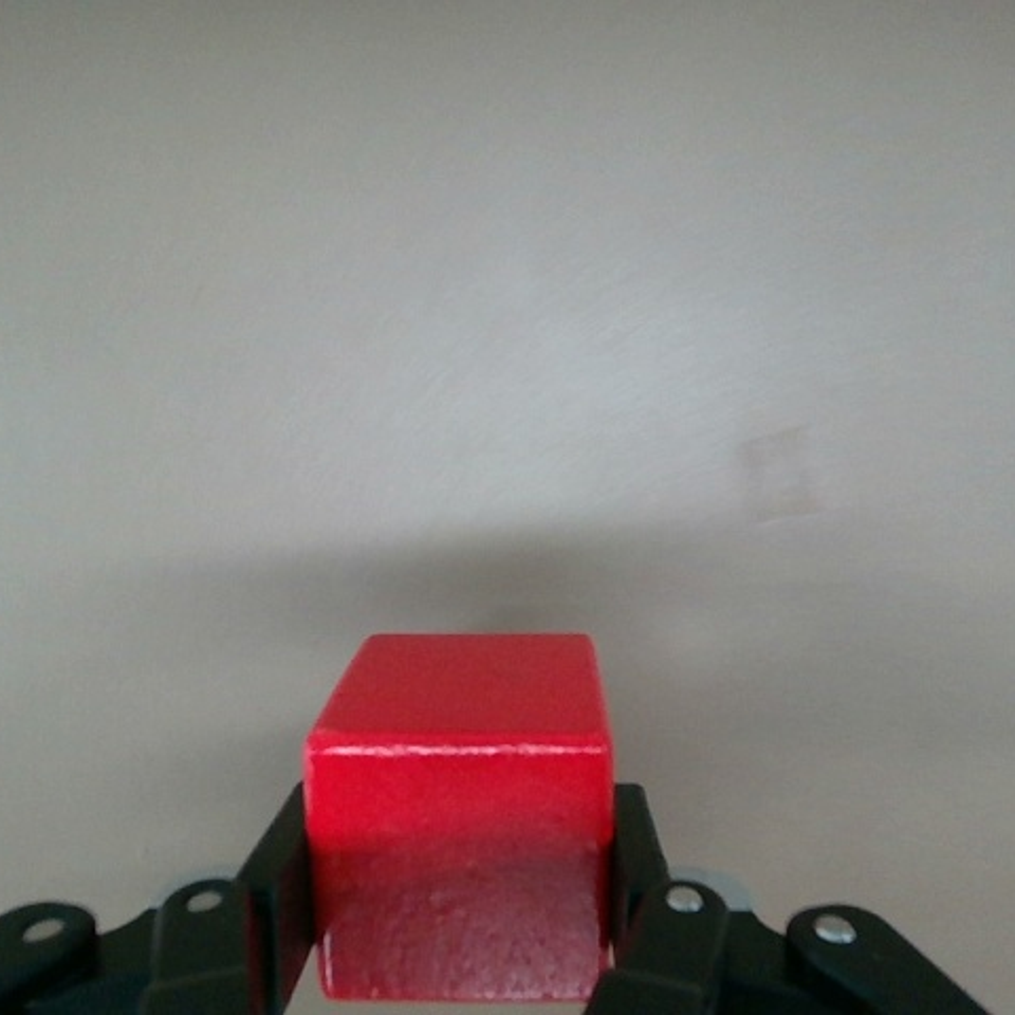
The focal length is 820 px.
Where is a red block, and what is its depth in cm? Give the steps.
Location: (457, 749)
Edges: (307, 817), (612, 817)
Size in the image = 612 - 307 = 305 px
Actual size ≈ 4.8 cm
Depth = focal length × actual size / size in the image = 820 × 4.8 / 305 = 12.9 cm
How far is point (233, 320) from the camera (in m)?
0.268
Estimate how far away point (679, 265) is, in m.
0.267
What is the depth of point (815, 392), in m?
0.268
